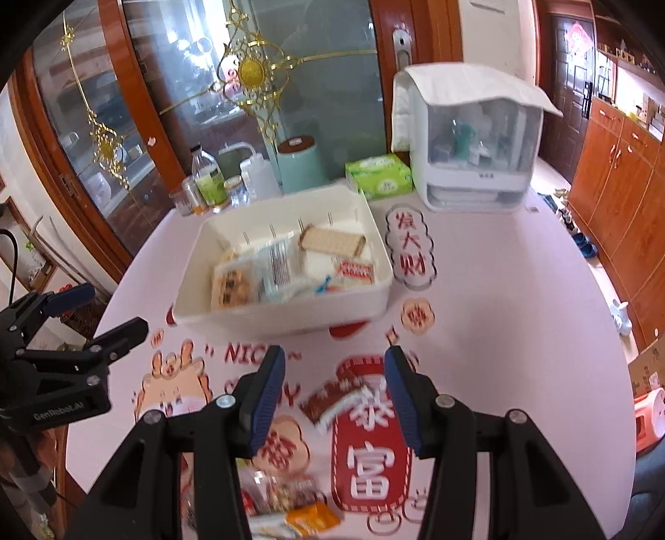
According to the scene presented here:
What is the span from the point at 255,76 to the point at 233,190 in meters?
0.302

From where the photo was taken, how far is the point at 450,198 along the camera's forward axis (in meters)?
0.464

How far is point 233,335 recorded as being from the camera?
1.158 ft

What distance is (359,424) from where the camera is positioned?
268mm

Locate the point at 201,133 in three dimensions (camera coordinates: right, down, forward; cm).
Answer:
(-35.7, -38.0, 57.3)

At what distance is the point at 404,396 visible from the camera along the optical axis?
0.268ft

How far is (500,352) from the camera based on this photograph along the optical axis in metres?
0.288

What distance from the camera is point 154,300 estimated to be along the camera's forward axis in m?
0.468

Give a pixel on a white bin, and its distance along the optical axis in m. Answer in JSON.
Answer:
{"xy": [194, 264], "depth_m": 0.400}

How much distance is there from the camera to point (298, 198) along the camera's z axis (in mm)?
464

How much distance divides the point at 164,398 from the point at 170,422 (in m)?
0.370

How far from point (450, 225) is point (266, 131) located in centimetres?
49.3

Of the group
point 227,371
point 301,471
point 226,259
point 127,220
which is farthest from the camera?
point 127,220

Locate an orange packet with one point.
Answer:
(312, 517)

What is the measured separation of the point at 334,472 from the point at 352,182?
0.529 metres

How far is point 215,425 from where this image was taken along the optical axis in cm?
6.2

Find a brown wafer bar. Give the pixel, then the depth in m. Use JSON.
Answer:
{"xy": [331, 243], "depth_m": 0.460}

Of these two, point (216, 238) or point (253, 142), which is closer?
point (216, 238)

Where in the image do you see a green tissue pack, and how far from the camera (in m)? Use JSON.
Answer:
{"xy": [380, 176], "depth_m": 0.514}

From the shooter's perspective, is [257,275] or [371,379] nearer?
[371,379]

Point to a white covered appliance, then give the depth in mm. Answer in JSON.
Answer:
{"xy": [473, 146], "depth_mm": 384}

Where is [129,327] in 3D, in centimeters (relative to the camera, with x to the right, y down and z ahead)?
(-12.8, 3.4, 12.3)
